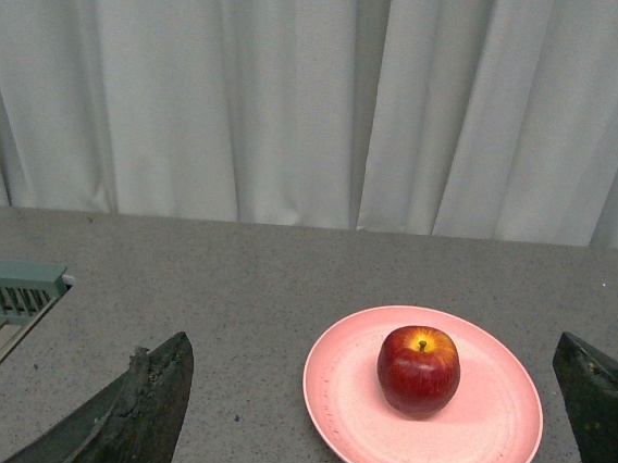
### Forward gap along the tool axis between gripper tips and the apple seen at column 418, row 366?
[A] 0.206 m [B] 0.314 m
A

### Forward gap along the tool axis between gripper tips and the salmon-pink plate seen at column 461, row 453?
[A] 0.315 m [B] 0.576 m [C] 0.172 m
C

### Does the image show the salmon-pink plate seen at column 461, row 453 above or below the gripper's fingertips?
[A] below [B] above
A

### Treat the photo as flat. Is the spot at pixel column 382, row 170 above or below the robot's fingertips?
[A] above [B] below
A

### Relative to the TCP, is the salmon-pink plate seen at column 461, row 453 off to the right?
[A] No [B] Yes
B

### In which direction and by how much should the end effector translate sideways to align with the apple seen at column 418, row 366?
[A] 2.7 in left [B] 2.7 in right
B

